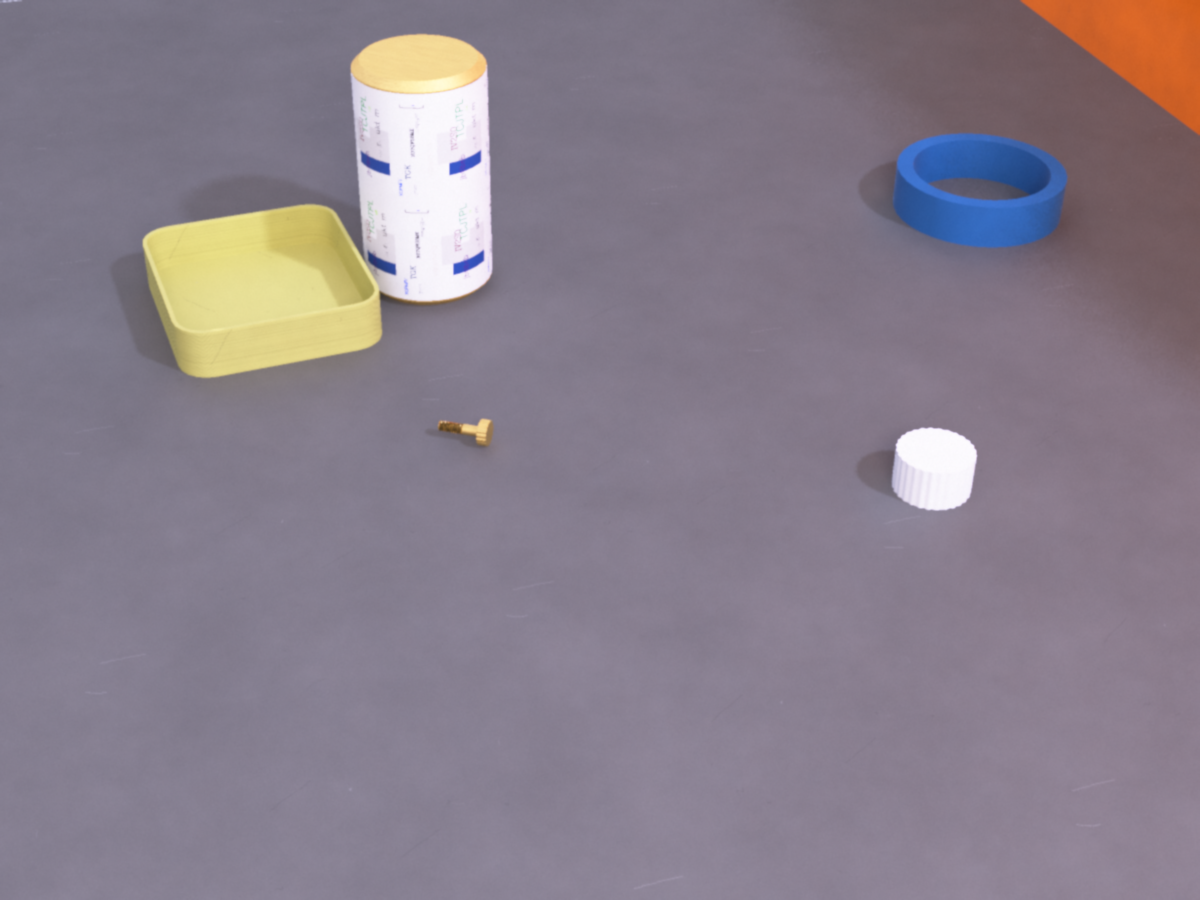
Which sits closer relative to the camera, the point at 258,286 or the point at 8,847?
the point at 8,847

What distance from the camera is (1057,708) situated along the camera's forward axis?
2.221 ft

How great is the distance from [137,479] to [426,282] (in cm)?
19.1

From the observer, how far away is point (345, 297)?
91.8cm

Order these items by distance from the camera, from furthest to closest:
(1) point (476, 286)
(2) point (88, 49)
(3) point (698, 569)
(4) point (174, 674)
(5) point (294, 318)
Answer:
(2) point (88, 49) > (1) point (476, 286) > (5) point (294, 318) > (3) point (698, 569) > (4) point (174, 674)

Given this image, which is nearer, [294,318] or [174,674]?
[174,674]

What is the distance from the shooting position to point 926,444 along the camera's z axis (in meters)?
0.79

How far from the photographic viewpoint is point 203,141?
1.07 m

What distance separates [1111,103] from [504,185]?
1.307 feet

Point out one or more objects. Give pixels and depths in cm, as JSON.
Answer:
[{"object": "bolt", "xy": [471, 430], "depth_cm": 81.2}, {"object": "cap", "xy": [933, 469], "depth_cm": 77.0}]

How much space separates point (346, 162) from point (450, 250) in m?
0.18

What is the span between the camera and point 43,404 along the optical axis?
2.752ft

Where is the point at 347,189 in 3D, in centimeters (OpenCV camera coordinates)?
(-14.4, -14.9, 102.4)

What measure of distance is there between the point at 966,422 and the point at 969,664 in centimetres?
17.1

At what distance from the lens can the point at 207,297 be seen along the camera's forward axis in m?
0.92

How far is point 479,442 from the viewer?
81.0 cm

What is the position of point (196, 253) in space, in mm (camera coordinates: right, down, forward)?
(-212, -103, 944)

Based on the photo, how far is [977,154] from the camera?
103.7cm
